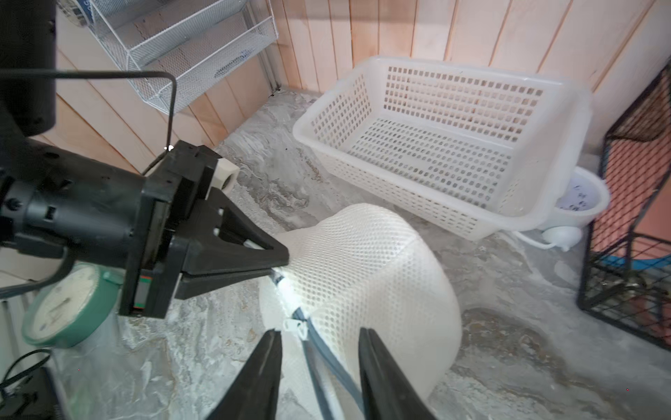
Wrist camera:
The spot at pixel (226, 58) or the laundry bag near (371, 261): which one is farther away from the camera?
The spot at pixel (226, 58) is more distant.
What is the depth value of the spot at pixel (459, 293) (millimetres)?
Looks like 301 millimetres.
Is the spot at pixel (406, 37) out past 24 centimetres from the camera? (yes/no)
yes
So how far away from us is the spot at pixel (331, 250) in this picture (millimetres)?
It's 200 millimetres away.
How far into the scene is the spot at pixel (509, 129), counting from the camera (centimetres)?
That's 39.5 centimetres.
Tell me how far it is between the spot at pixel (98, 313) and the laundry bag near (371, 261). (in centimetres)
Straight line: 45.7 centimetres.
